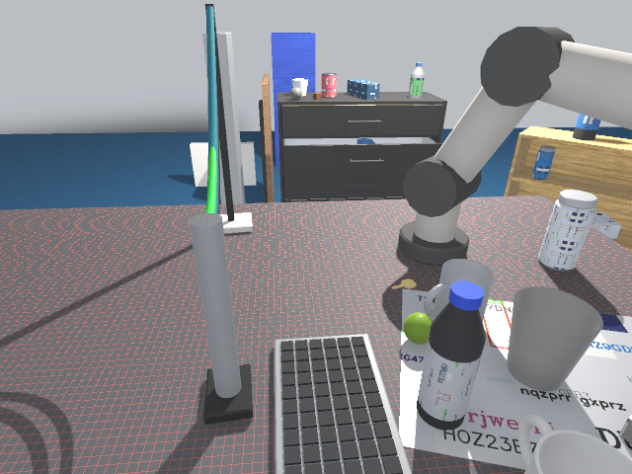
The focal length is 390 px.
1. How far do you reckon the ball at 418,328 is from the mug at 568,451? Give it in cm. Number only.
20.9
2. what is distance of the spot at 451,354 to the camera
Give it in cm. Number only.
38.1
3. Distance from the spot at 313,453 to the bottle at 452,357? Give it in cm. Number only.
16.6
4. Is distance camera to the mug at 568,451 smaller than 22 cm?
no
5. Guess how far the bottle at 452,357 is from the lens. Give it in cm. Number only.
38.3
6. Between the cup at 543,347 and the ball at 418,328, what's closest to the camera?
cup
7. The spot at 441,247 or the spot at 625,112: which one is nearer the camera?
spot at 625,112
